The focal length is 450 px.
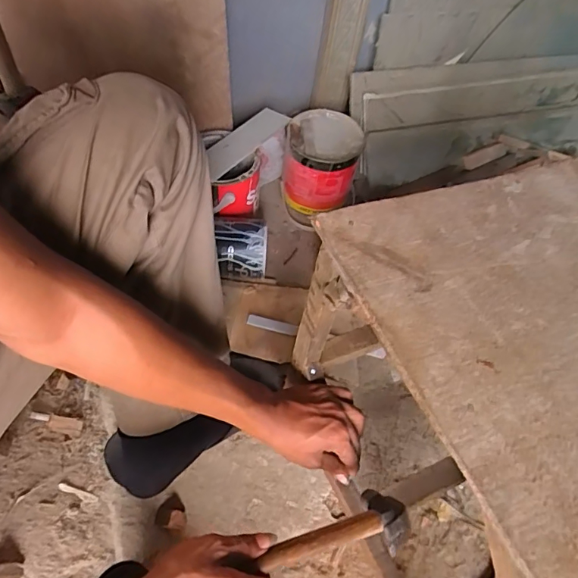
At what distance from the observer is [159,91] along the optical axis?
1.186 feet

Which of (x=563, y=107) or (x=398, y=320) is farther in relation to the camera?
(x=563, y=107)

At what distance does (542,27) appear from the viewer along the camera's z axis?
99.5cm

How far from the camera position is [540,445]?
10.90 inches

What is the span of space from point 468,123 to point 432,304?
84.2 cm

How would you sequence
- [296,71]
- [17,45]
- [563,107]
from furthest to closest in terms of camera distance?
[563,107] → [296,71] → [17,45]

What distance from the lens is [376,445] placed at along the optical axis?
69.0 cm

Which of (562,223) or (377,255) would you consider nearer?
(377,255)

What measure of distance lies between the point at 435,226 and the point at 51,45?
2.110 ft

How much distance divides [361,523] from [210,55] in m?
0.72

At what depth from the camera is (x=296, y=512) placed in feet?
2.07

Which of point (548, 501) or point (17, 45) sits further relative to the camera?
point (17, 45)

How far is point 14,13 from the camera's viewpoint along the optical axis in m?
0.61

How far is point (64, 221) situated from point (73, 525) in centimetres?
47.1

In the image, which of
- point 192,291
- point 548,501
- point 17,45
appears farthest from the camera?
point 17,45

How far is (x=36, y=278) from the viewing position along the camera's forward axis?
28.9cm

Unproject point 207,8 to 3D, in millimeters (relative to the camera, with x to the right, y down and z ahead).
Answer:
(-130, -451, 689)

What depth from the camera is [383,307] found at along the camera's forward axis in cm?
31.9

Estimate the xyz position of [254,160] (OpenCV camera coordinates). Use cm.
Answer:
(-6.3, -23.3, 79.1)

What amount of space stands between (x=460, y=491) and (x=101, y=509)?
50.9cm

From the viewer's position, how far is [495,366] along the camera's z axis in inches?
11.93

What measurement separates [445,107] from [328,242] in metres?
0.80

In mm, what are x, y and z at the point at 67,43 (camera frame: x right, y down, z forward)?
(-340, -376, 653)
